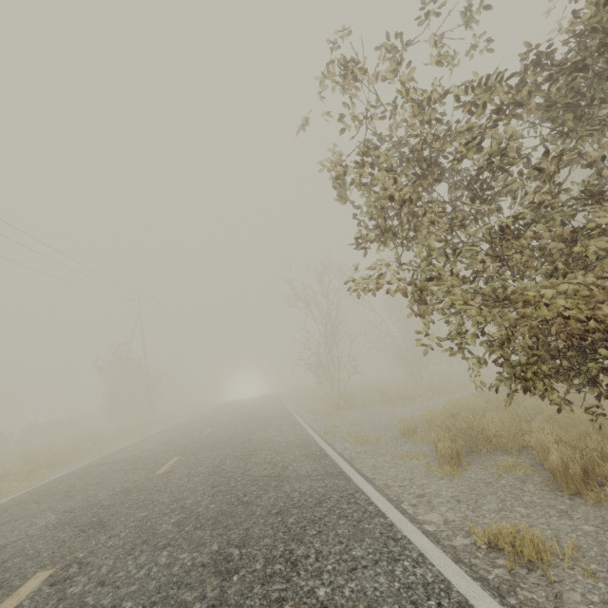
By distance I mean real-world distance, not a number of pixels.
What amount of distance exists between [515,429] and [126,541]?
597cm

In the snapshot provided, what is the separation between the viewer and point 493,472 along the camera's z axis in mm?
4445

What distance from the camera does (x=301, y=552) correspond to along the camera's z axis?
2814 millimetres

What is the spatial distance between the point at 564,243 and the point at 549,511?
2859 mm

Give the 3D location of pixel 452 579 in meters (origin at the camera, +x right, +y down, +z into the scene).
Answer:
(1.11, 2.05, 2.27)

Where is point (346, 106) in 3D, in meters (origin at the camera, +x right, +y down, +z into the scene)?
(0.51, -2.36, 3.64)

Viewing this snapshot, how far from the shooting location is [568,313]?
2324 mm

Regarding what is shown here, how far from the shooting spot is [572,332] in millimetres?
2547

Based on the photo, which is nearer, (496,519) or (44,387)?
(496,519)

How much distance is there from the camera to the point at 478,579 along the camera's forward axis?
2281 millimetres

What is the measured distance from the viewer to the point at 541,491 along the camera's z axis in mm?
3674

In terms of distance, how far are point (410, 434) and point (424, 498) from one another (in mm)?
3609

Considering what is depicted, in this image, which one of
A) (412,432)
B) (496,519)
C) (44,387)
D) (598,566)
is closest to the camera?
(598,566)

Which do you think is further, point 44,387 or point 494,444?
point 44,387

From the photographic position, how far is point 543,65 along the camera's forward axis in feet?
10.8

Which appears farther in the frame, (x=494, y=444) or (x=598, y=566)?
(x=494, y=444)

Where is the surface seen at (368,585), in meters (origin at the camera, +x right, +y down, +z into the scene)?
(0.48, 2.11, 2.28)

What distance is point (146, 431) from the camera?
18734mm

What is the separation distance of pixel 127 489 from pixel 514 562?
6.01 m

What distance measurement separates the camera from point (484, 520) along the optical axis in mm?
3262

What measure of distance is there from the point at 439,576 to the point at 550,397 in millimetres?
2603

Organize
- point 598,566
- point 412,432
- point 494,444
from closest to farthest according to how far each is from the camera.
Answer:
point 598,566, point 494,444, point 412,432

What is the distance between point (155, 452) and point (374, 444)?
6.56 metres
